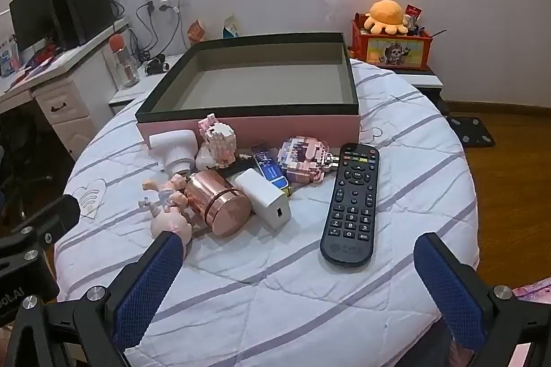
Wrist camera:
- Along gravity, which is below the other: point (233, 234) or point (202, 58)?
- point (233, 234)
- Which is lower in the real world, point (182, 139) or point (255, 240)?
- point (255, 240)
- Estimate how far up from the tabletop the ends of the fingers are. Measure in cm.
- 10.5 centimetres
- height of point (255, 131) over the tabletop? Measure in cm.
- 2.3 centimetres
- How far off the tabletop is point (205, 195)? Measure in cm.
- 3.3 centimetres
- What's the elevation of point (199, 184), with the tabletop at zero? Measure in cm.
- 3.5 centimetres
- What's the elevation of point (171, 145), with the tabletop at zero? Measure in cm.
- 3.6 centimetres
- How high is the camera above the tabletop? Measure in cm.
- 22.2 centimetres
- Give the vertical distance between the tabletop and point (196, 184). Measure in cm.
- 3.4 centimetres
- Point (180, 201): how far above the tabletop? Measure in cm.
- 3.1 centimetres
